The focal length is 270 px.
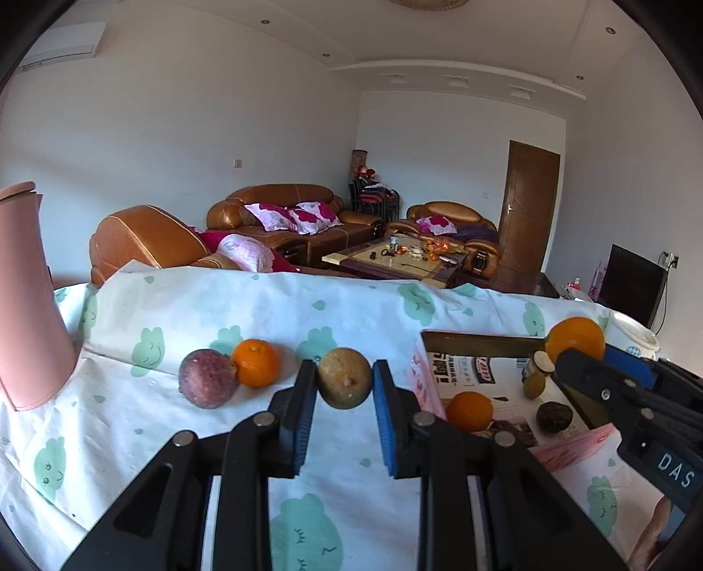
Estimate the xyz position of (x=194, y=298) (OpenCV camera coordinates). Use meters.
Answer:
(-0.166, -0.002, 0.268)

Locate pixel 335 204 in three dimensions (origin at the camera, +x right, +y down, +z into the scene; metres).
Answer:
(-0.110, -1.345, 3.604)

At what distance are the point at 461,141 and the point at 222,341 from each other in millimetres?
4596

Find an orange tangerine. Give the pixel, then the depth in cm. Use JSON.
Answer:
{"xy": [256, 363], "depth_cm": 21.9}

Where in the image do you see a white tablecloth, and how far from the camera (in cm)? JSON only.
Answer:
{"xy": [308, 303], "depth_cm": 28.1}

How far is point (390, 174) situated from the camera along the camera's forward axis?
417.2cm

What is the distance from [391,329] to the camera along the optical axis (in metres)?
0.282

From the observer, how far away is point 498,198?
3.531 m

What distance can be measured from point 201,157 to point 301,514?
9.017 ft

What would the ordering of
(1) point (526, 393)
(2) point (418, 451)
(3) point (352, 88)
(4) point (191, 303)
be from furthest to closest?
1. (3) point (352, 88)
2. (4) point (191, 303)
3. (1) point (526, 393)
4. (2) point (418, 451)

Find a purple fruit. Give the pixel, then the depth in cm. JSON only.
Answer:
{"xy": [207, 384], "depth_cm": 17.8}

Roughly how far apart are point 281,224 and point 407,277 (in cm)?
130.4

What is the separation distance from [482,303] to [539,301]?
0.378 ft

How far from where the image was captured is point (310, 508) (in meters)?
0.130

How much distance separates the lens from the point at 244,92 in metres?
2.082

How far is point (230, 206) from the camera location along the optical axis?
2267mm

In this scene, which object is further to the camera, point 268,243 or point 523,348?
point 268,243

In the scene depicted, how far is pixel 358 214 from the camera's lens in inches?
143.45

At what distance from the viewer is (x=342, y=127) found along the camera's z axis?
3756 millimetres

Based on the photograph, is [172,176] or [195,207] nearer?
[172,176]
